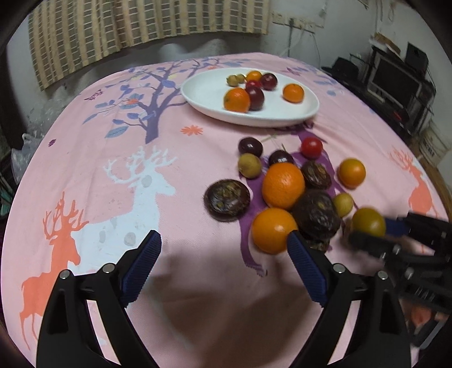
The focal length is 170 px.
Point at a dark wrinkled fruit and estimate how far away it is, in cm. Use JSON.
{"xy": [227, 199], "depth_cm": 15.2}
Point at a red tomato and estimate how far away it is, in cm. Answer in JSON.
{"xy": [311, 147], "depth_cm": 20.1}
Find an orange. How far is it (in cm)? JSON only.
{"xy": [273, 229], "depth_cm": 12.3}
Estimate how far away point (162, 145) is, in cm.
22.0
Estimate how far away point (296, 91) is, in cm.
27.6
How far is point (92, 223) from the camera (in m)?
0.150
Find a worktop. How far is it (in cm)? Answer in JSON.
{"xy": [113, 175], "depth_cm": 19.0}
